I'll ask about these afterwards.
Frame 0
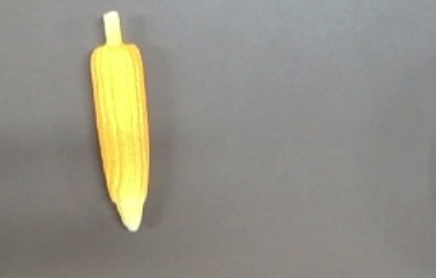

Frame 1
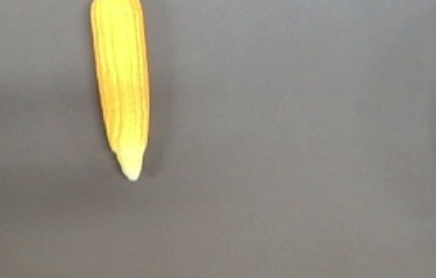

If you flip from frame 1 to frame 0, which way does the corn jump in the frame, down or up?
Down
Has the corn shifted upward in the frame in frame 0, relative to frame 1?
No
